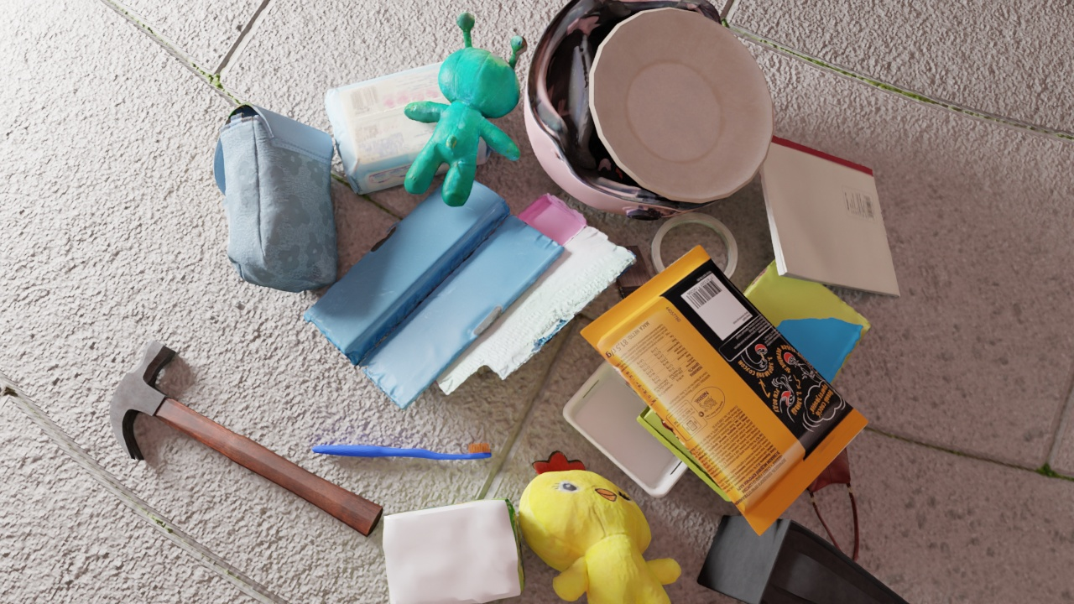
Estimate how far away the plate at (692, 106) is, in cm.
72.3
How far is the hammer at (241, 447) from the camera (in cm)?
77.7
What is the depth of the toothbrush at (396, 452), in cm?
78.4
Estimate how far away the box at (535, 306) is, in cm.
77.8
